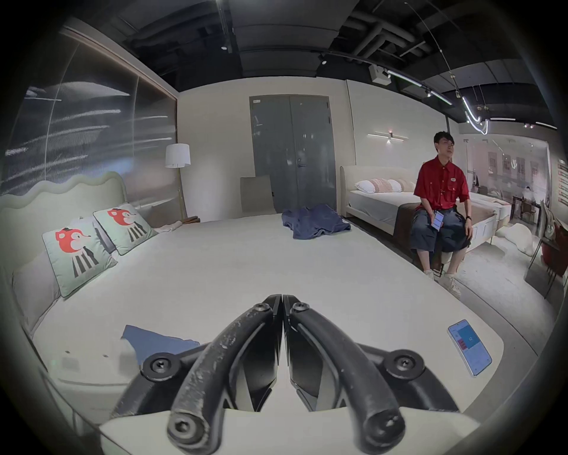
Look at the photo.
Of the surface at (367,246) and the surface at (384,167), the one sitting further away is the surface at (384,167).
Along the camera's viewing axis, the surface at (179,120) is 2.26 m out.
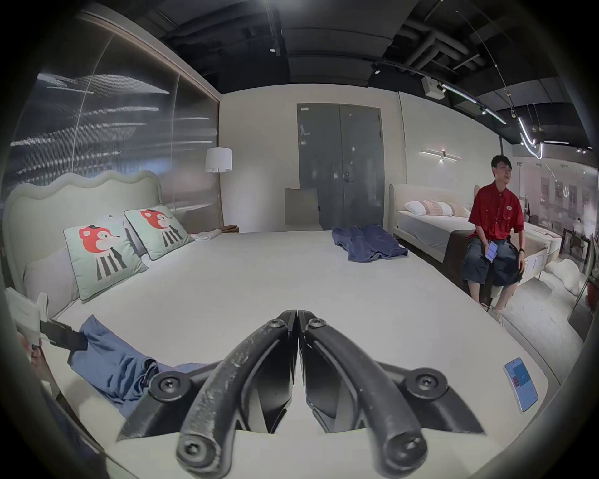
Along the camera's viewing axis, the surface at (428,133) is 2.34 m out.
